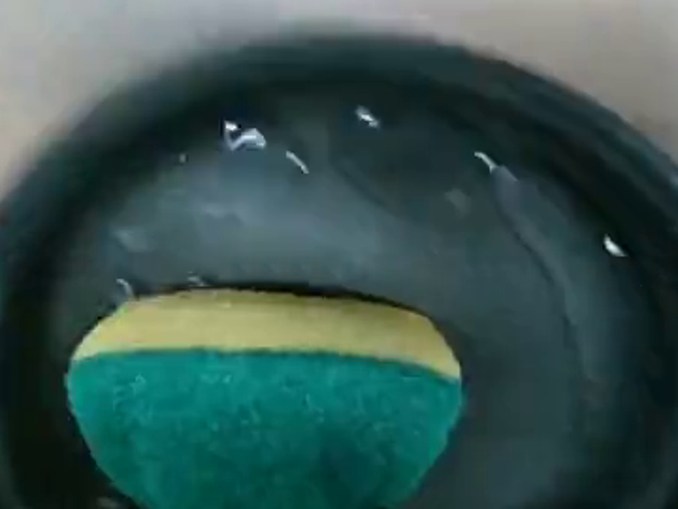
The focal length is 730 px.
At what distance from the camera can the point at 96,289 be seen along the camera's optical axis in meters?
0.162

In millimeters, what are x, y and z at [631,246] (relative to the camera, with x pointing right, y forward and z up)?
(54, 136, 1)

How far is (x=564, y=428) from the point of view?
0.158 metres

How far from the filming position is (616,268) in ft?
0.463

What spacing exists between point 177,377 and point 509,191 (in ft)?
0.234

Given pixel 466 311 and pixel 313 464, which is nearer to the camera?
pixel 313 464

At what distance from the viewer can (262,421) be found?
122mm

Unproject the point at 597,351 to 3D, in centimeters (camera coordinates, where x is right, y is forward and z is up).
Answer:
(5.3, 15.0, -2.0)

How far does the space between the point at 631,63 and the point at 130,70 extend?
0.319ft

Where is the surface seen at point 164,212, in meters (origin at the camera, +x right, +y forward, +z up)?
(-0.037, 0.155, 0.009)

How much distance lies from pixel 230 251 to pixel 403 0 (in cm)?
6.1

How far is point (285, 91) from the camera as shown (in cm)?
13.8

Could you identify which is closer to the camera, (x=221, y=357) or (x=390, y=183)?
(x=221, y=357)

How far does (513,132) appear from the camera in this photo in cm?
13.2

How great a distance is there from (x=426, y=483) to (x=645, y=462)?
1.87 inches

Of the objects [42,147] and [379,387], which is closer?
[379,387]

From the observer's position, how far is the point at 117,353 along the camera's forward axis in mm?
122

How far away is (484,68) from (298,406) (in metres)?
0.063

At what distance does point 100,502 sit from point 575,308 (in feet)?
0.400

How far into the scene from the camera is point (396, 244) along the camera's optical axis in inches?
5.91

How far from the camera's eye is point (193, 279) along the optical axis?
0.160 metres
